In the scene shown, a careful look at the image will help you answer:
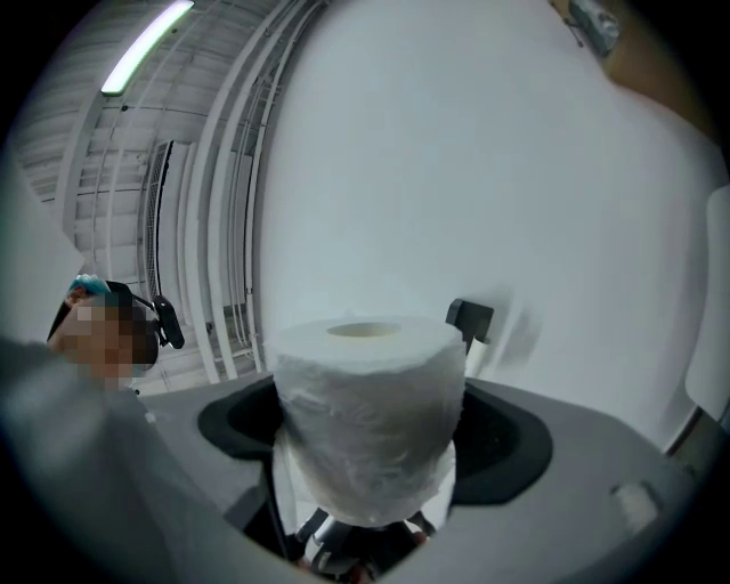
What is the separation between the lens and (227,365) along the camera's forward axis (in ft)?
4.151

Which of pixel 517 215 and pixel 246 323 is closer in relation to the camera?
pixel 517 215

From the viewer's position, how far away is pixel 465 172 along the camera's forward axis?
1.225ft

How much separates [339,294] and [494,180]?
2.178 ft

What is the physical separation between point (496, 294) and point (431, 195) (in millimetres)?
326

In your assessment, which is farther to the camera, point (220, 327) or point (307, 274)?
point (220, 327)

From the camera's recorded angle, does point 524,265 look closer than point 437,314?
Yes

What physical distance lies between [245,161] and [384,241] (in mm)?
1547

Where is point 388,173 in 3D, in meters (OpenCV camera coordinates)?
(0.074, -0.402, 0.519)

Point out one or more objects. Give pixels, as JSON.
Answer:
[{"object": "full new roll", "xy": [372, 404]}]

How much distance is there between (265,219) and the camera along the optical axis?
3.879 ft

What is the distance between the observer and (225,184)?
1.032m

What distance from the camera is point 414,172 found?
0.463m

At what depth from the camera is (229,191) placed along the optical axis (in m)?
1.080

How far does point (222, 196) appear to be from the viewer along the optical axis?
3.453 feet

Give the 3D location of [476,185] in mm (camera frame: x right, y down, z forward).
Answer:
(287, -278, 364)

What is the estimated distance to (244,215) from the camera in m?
1.234

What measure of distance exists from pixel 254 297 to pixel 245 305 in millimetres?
116
